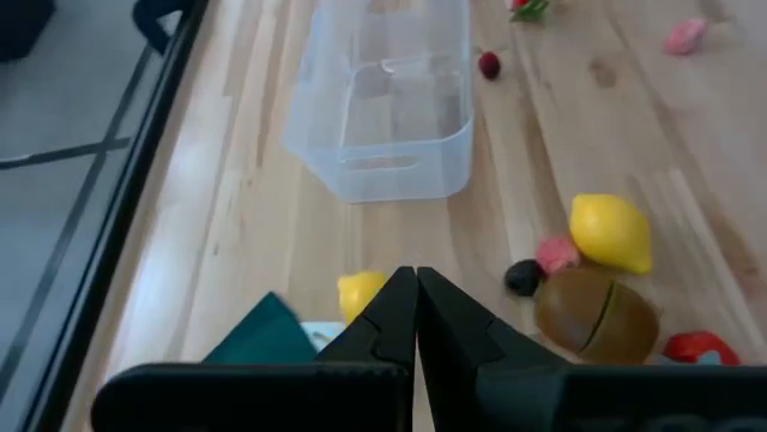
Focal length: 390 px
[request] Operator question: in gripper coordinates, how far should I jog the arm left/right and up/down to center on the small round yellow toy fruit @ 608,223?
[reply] To line the gripper up with the small round yellow toy fruit @ 608,223 in its own frame, it should move 5.2in to the right and 1.2in down.
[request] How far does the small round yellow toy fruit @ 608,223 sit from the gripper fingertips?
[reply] The fingertips are 7.5in from the small round yellow toy fruit @ 608,223.
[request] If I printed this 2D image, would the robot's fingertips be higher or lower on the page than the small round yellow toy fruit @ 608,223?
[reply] In the 2D image, the robot's fingertips appear lower than the small round yellow toy fruit @ 608,223.
